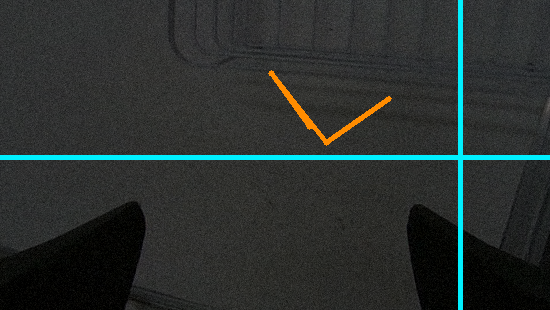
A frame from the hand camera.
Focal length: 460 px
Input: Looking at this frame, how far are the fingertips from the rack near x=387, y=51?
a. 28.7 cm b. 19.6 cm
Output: a
